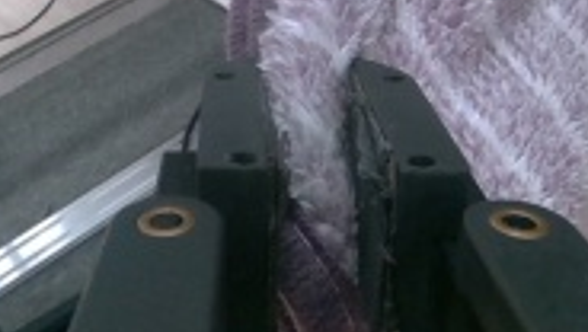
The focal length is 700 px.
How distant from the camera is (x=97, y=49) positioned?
1.688m

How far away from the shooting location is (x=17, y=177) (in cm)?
139.9

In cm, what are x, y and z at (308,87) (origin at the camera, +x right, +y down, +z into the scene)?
(0.2, -1.2, 10.3)

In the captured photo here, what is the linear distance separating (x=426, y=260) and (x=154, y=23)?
175.1 cm

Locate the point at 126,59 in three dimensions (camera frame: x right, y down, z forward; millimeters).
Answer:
(-409, -261, 1658)

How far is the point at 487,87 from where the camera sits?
0.148 metres

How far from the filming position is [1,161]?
1.433 metres

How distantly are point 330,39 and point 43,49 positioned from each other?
173.2cm

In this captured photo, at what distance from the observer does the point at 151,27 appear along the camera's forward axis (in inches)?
68.66

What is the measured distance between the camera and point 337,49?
0.108 metres

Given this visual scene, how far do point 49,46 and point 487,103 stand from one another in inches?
67.29

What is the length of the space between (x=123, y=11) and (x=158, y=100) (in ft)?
1.276

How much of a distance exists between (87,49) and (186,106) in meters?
0.353

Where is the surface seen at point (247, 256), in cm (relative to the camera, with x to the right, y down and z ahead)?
(-0.6, 1.1, 8.2)

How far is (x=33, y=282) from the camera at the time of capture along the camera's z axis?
123.2 centimetres

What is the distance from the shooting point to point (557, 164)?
16.5cm

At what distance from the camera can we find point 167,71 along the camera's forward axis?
63.85 inches
